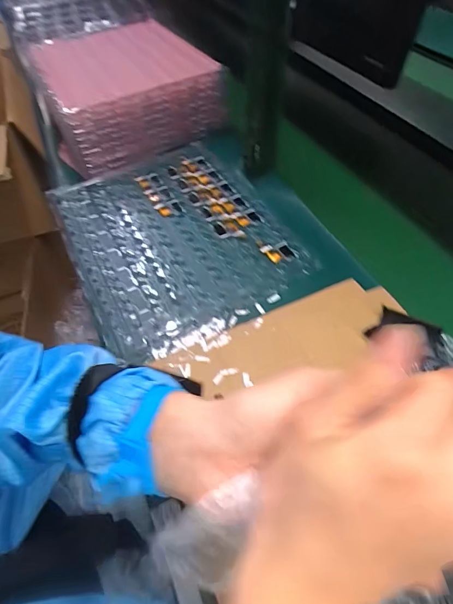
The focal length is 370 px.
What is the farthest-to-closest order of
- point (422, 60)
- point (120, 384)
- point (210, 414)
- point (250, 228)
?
point (422, 60) → point (250, 228) → point (120, 384) → point (210, 414)

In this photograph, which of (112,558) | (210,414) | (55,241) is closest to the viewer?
(210,414)

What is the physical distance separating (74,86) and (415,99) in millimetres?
695

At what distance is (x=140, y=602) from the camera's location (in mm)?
405

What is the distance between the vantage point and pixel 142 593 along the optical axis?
0.412 metres

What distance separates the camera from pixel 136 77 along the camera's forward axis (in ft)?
2.306

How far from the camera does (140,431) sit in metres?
0.215

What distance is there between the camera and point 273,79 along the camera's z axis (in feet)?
2.199

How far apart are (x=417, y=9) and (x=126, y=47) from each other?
841 millimetres

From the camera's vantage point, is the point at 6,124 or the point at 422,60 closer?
the point at 6,124

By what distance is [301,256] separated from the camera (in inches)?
20.54

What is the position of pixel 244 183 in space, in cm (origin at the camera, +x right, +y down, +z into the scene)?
(3.1, -20.5, 64.1)

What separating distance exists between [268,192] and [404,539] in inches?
22.05

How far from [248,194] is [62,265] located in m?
0.649

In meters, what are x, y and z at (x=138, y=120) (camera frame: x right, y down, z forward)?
(-0.154, -0.316, 0.647)

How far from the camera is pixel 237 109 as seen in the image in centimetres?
70.5

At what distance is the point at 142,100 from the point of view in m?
0.648

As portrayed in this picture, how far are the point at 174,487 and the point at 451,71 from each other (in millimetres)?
928

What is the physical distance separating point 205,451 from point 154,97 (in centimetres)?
64.2

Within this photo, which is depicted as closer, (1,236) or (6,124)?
(6,124)

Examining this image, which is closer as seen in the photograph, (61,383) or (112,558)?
(61,383)

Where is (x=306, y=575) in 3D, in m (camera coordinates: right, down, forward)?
(0.033, 0.113, 0.153)

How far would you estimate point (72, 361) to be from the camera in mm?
269
